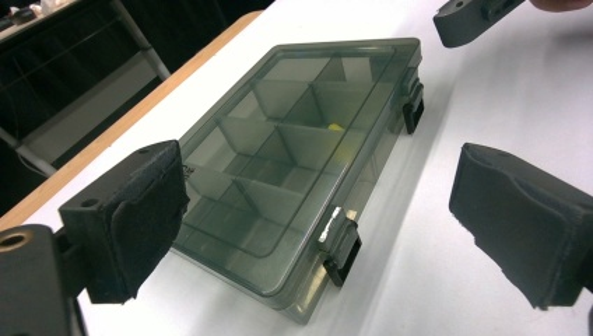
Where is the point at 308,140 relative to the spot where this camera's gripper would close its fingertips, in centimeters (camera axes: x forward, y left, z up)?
(8.4, 0.2, 2.0)

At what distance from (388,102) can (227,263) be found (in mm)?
126

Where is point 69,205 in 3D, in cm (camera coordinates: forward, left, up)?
(6.3, 4.7, -0.8)

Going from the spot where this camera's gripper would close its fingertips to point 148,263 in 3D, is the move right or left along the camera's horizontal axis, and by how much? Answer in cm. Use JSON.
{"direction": "left", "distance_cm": 4.7}

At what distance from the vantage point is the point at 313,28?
40.2cm

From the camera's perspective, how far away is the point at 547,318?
123mm

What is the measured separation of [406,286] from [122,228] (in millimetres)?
132

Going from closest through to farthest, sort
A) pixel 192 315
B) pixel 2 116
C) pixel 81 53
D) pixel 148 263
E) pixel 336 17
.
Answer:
pixel 148 263 → pixel 192 315 → pixel 336 17 → pixel 2 116 → pixel 81 53

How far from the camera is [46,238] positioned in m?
0.060

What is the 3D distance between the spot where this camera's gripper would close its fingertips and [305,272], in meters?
0.047

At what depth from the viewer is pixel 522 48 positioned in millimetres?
243

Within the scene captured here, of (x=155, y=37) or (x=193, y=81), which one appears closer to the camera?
(x=193, y=81)

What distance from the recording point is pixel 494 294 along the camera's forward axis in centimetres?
13.5

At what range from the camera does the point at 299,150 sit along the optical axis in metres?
0.207

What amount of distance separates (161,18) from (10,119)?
0.941 meters

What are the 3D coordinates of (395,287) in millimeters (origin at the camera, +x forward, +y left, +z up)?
(150, -49, -59)

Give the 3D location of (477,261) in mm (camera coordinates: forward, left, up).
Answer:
(146, -88, -45)

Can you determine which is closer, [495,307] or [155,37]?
[495,307]

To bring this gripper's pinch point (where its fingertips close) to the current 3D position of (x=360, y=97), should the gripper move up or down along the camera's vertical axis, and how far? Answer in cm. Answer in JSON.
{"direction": "up", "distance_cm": 5.1}

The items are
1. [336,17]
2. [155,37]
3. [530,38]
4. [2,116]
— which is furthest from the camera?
[155,37]

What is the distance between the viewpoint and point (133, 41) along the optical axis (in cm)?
165.1

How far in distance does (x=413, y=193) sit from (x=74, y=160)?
0.433 meters

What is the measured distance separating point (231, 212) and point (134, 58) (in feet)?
6.050

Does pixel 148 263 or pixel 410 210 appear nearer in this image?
pixel 148 263

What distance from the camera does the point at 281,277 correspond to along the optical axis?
0.123 metres

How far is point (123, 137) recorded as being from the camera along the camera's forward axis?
358 mm
